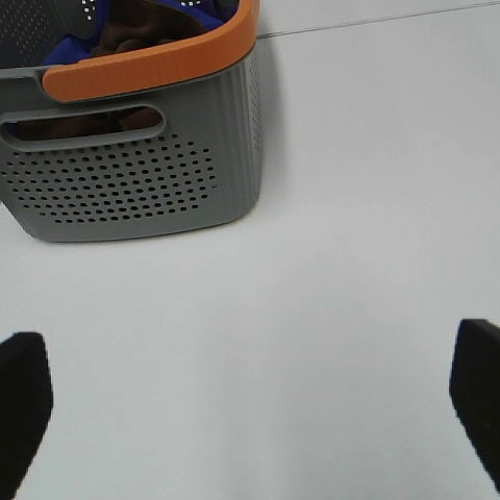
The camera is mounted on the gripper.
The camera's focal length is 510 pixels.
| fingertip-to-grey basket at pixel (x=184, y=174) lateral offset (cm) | 5 left |
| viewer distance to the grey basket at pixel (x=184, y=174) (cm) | 42 |
